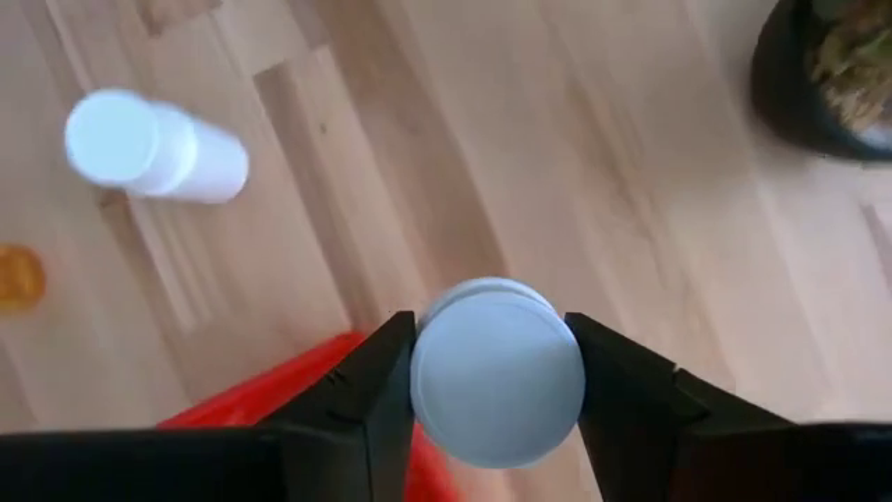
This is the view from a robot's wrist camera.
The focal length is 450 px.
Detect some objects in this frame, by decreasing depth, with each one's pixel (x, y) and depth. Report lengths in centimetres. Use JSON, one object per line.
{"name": "orange round object", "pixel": [22, 279], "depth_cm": 23.3}
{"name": "black plant pot", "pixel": [783, 96], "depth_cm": 19.0}

